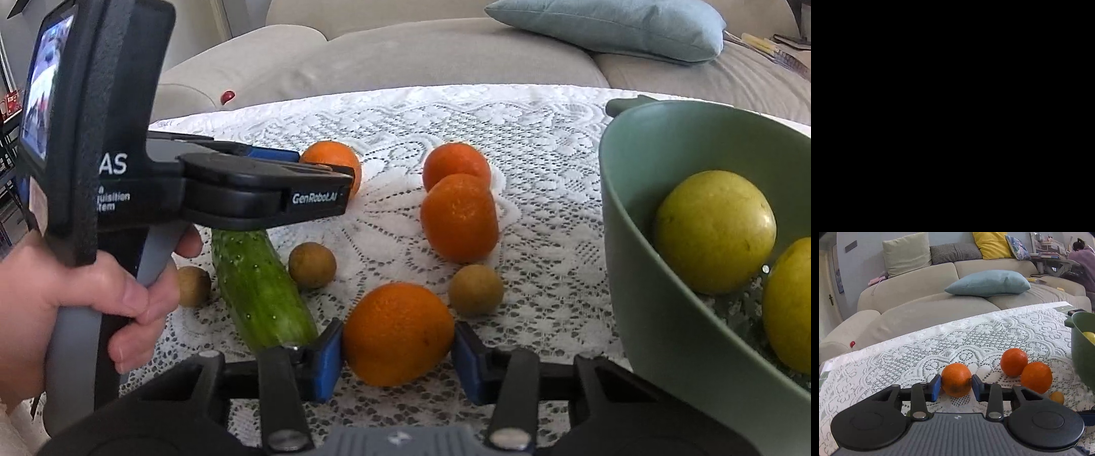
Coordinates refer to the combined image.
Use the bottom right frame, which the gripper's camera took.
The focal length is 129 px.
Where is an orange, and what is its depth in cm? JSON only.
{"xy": [956, 380], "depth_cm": 14.5}
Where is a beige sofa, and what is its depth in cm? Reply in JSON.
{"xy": [922, 306], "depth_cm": 61.9}
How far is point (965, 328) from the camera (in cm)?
35.3
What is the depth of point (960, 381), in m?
0.14
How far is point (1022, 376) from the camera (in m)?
0.15
